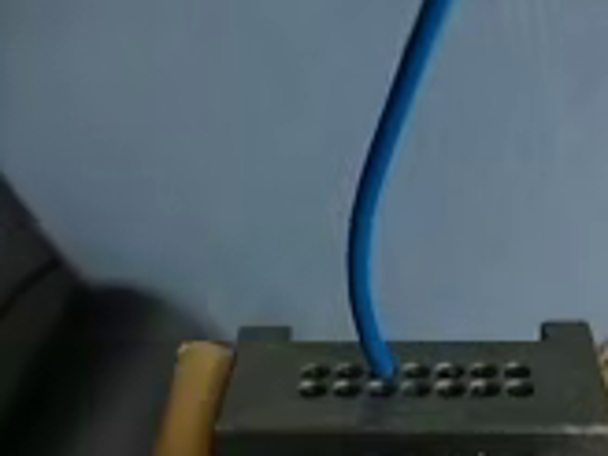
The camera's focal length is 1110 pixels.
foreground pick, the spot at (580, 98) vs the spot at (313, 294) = the spot at (580, 98)
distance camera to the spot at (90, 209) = 83.2 centimetres
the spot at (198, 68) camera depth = 66.2 centimetres
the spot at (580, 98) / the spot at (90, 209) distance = 39.4 centimetres
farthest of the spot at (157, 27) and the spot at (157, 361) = the spot at (157, 361)
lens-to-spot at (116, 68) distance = 68.9 centimetres
